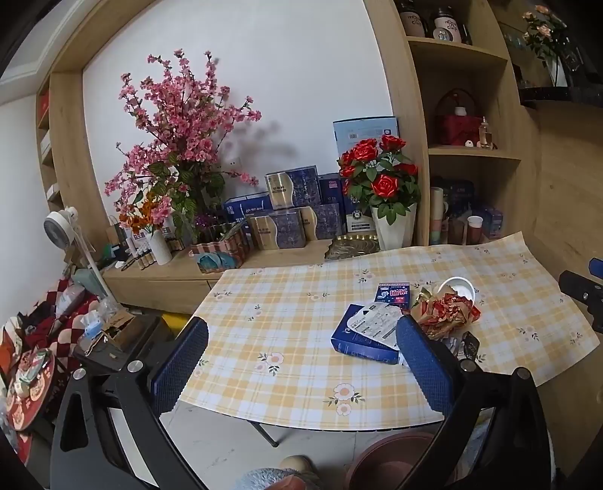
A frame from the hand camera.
From this vantage point, how far off is the crushed blue coffee box at (294, 187), in inches? 36.6
Estimate the crushed blue coffee box at (294, 187)'s real width, not how big it looks in the image. Use inches. 8.4
